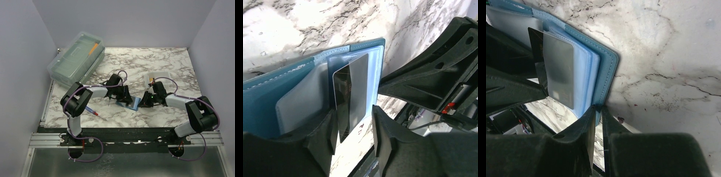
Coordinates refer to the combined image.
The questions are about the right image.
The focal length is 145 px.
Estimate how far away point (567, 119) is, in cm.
23.5
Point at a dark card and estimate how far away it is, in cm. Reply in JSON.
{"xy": [534, 42], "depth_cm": 14.1}
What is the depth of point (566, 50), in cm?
12.7
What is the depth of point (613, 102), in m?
0.139
